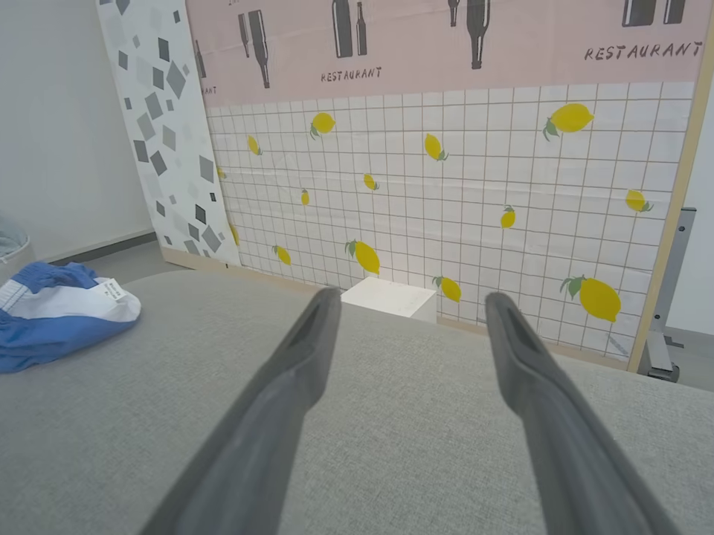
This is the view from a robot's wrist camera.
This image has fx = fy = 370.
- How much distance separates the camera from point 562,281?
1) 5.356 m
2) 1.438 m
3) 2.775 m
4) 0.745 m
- 4
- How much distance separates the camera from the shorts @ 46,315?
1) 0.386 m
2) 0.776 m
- 1
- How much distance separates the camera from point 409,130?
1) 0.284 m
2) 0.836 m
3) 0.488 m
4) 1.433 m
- 2
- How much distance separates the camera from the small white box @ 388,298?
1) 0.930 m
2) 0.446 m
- 1
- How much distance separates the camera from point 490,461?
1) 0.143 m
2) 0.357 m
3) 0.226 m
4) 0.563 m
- 3
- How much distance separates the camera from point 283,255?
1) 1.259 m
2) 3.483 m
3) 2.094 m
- 1
